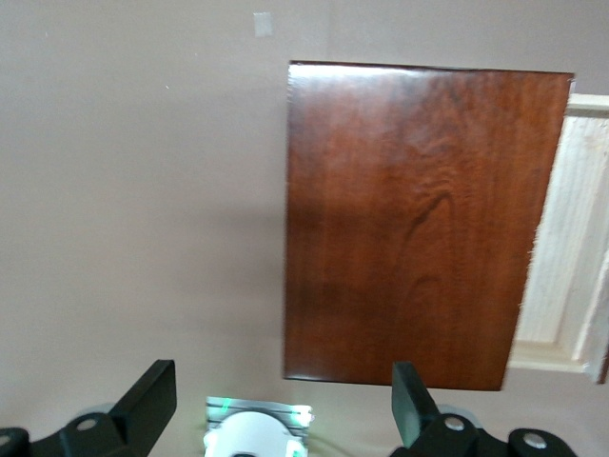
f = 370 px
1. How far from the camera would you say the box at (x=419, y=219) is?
About 370 millimeters.
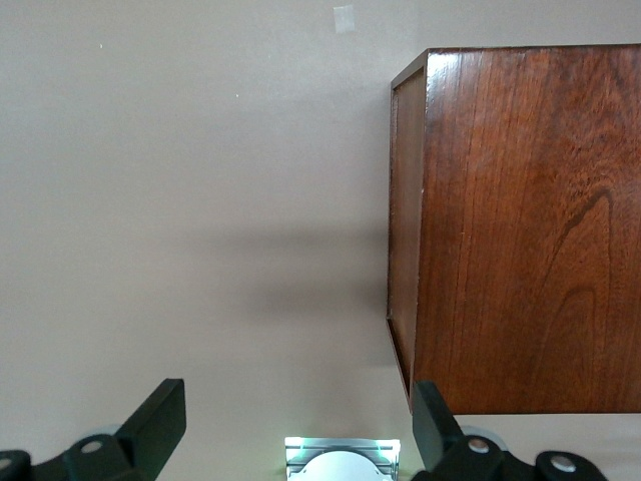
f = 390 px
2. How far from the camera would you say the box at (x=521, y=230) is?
About 342 millimeters.
